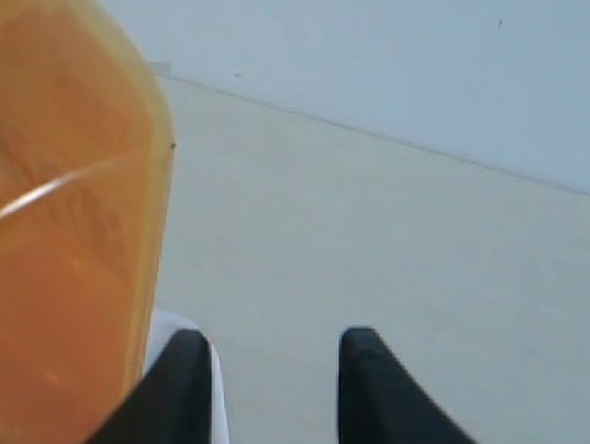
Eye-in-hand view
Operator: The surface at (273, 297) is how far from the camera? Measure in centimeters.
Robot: 37.8 centimeters, roughly.
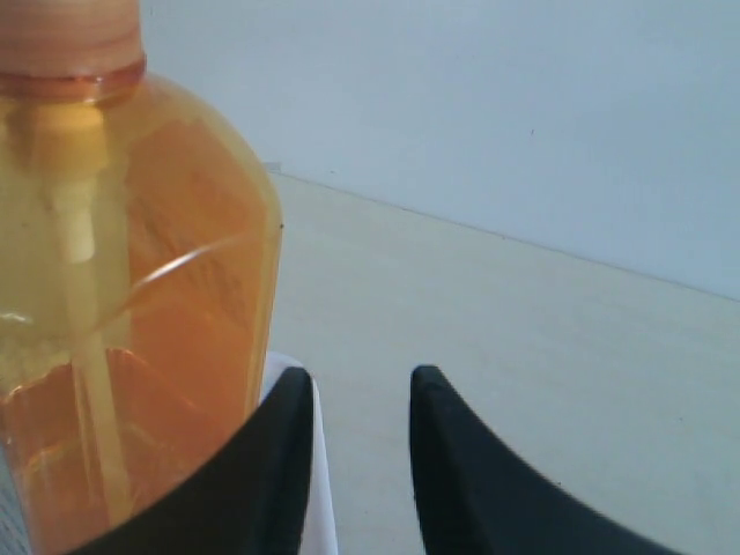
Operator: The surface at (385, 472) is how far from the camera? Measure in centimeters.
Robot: 30.5 centimeters, roughly.
